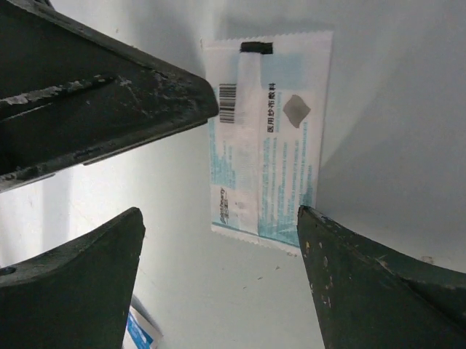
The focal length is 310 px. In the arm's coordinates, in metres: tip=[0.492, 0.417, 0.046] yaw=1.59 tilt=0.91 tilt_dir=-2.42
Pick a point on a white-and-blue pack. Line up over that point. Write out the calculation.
White-and-blue pack: pixel (267, 70)
Where the gripper would land: (247, 200)
Gap right in the image ≈ 0.011 m
Gap up in the image ≈ 0.065 m
Image right, in the arm's axes = (cos(yaw), sin(yaw)) = (cos(1.59), sin(1.59)) = (-0.019, 1.000)
Image up, in the arm's axes = (-sin(yaw), cos(yaw)) = (-1.000, -0.019)
Move = gap right * image right + gap up * image up = 0.011 * (-0.019, 1.000) + 0.065 * (-1.000, -0.019) = (-0.065, 0.010) m
New position = tip + move = (0.492, 0.417) + (-0.065, 0.010) = (0.427, 0.427) m
Length of the move = sqrt((-0.065)^2 + 0.010^2) = 0.066 m
Lined up to begin with (within 0.02 m)? 0.066 >= 0.02, so no
